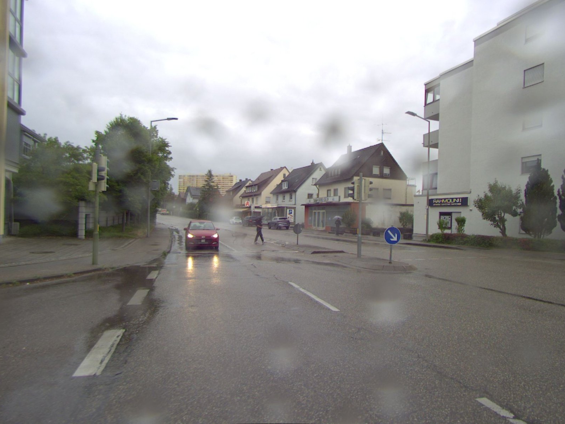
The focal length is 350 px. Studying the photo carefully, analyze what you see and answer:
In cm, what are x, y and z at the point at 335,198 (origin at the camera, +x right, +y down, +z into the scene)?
(615, -147, 4047)

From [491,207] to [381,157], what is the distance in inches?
913

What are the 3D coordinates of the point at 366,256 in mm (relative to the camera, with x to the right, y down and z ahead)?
(3014, 1532, 12546)

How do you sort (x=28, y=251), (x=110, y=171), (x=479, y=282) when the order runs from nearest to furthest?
(x=479, y=282), (x=28, y=251), (x=110, y=171)

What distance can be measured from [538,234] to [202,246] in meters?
17.6

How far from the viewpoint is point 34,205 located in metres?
18.9

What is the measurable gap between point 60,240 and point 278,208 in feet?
143

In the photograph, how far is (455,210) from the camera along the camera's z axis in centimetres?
2784

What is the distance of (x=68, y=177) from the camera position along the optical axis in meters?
18.5

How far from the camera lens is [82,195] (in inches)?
903

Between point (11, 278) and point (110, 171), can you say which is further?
point (110, 171)

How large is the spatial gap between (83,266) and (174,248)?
7.03 m

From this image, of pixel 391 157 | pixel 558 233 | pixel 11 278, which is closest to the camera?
pixel 11 278

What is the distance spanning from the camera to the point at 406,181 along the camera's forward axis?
44.8 metres

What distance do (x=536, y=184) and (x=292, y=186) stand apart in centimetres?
4102

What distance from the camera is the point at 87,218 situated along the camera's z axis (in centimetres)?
2188

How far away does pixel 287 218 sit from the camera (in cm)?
5740

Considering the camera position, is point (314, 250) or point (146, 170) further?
point (146, 170)

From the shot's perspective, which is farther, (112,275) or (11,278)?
(112,275)

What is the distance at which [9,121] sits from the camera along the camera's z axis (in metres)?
15.8

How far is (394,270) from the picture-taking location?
10099 millimetres

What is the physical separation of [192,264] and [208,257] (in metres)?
0.87

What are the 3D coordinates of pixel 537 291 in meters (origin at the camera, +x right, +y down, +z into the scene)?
(5.64, 1.68, 7.76)
